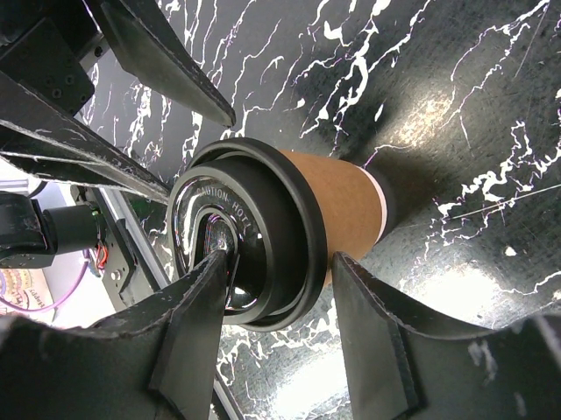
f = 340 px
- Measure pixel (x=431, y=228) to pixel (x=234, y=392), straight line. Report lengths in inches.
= 10.3
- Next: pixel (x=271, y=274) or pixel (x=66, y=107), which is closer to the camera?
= pixel (x=271, y=274)
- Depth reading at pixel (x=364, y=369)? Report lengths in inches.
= 3.7
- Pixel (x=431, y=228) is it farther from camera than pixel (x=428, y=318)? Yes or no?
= yes
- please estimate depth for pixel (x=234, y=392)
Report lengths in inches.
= 13.4
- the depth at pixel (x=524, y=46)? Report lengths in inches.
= 6.1
